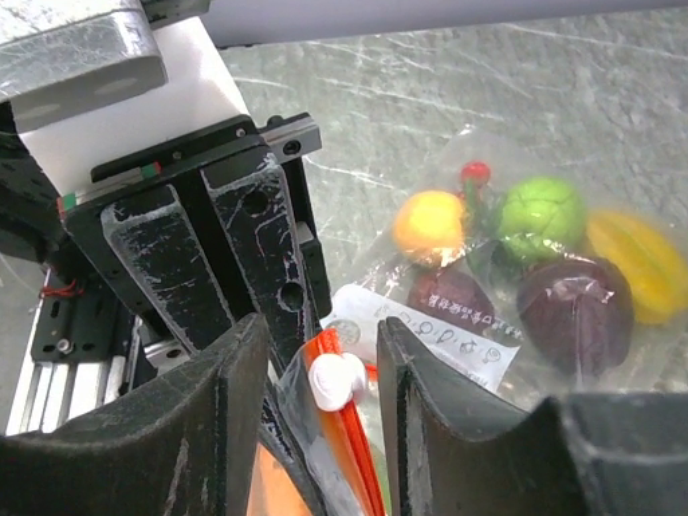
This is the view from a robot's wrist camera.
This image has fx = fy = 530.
Prompt: If the yellow fruit seen at (659, 276) and the white slider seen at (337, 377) were towed in a line straight toward the camera, would the white slider be in front?
Response: yes

Prompt: As the camera sees it, on which side, right or left, is the white slider free to be touched without a sideways swipe also catching the yellow fruit seen at (659, 276)?
Response: left

Prompt: If this photo were printed on thin paper and viewed from the front, which side would the yellow fruit seen at (659, 276) be on, right or left?
Response: right

Prompt: If the white slider were put where the yellow fruit seen at (659, 276) is and the yellow fruit seen at (659, 276) where the white slider is, would the yellow fruit seen at (659, 276) be moving away from the camera?
Response: no

